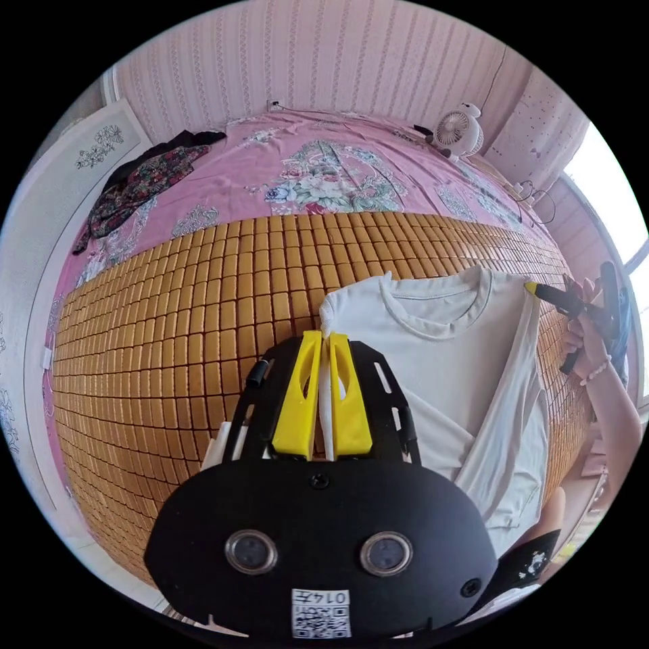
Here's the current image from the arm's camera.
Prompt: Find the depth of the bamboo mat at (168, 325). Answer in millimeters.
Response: Around 201 millimeters.

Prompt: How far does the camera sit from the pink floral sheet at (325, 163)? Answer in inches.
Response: 13.9 inches.

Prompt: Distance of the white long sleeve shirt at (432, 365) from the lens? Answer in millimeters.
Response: It's 218 millimeters away.

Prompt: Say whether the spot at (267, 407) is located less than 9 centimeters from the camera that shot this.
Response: yep

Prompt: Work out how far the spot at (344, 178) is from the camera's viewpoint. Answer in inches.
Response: Around 13.0 inches.

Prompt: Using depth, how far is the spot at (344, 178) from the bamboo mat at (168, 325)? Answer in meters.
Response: Approximately 0.425 meters.

